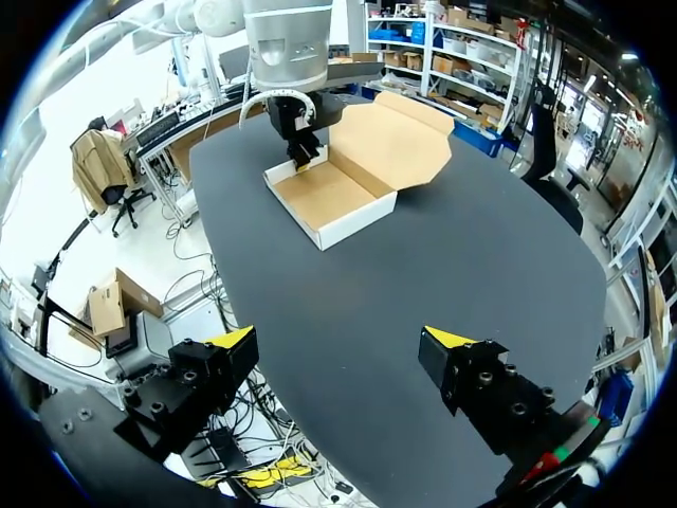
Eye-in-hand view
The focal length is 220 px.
So how far away from us is the box at (333, 195) in this picture? Tell me briefly.
=> The depth is 0.38 metres.
So how far away from us is point (436, 86) in this picture? Tell me briefly.
=> The depth is 2.20 metres.
So how far away from us is point (497, 111) in this picture? Tell me briefly.
=> The depth is 1.65 metres.
So how far away from us is point (285, 327) in this picture? Tell me briefly.
=> The depth is 0.25 metres.
